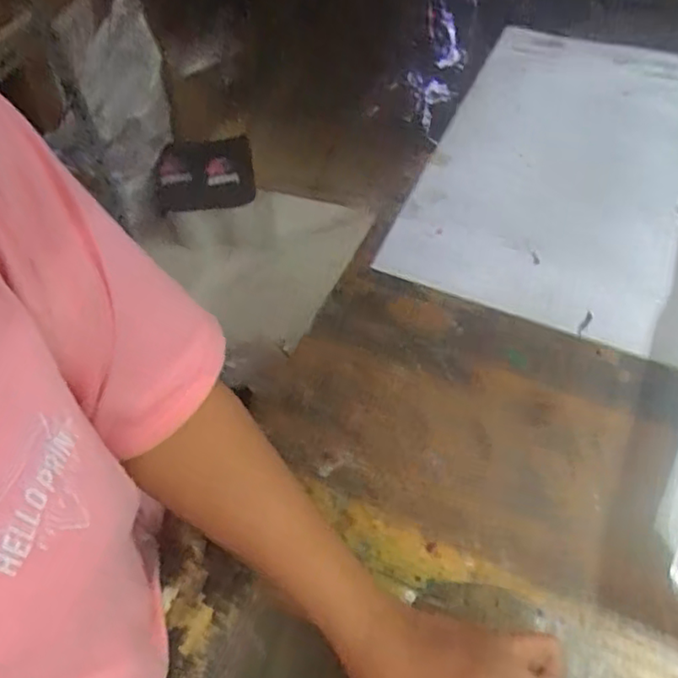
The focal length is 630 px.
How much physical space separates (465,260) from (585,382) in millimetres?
161

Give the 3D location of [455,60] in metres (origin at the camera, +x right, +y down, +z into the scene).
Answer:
(0.329, -0.784, 1.780)

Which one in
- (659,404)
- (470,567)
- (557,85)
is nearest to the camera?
(470,567)

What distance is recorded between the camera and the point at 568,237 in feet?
2.057

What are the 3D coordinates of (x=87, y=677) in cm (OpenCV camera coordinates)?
(-12.8, 17.2, 32.1)

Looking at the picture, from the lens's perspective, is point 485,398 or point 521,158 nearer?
point 485,398

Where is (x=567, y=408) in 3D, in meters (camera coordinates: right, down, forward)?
(0.190, 0.058, 0.526)

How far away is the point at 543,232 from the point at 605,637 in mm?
369

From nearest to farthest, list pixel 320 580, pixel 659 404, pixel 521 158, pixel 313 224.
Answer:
pixel 320 580 → pixel 659 404 → pixel 521 158 → pixel 313 224

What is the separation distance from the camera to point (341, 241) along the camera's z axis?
1.619 m

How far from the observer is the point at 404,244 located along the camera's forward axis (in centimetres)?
62.4

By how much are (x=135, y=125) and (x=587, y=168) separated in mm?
1207

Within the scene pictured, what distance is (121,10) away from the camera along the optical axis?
55.60 inches

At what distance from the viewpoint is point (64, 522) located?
0.906ft

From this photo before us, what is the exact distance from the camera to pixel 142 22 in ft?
4.835

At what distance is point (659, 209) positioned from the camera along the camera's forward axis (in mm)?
636

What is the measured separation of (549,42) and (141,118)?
1.060 meters

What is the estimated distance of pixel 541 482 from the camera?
49.1 cm

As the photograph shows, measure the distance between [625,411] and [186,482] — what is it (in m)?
0.358

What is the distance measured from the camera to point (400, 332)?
0.576 m

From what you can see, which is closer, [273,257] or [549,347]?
[549,347]

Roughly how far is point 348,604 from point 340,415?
6.56 inches

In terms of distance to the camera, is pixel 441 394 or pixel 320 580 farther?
pixel 441 394
